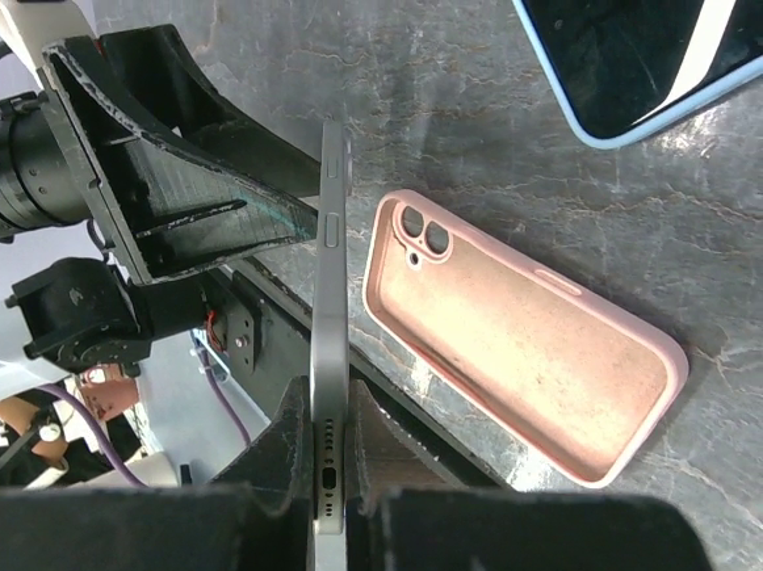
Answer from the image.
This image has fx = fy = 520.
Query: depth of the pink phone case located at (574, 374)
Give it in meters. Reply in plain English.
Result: The depth of the pink phone case located at (574, 374) is 0.208 meters.
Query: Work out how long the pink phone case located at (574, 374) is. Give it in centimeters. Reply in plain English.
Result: The longest visible dimension of the pink phone case located at (574, 374) is 15.1 centimeters.
